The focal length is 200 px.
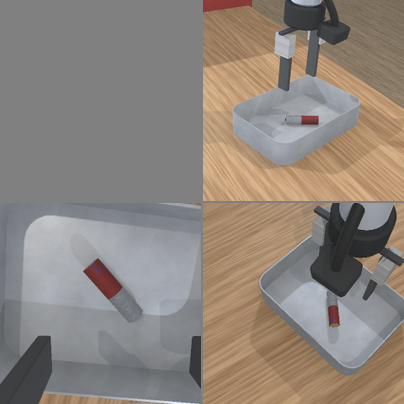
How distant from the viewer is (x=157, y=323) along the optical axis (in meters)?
0.207

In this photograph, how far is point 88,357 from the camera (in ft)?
0.710

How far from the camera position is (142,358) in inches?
8.58

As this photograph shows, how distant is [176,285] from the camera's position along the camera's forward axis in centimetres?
19.7

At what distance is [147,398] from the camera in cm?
17.8

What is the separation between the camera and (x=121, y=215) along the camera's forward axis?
0.583 ft
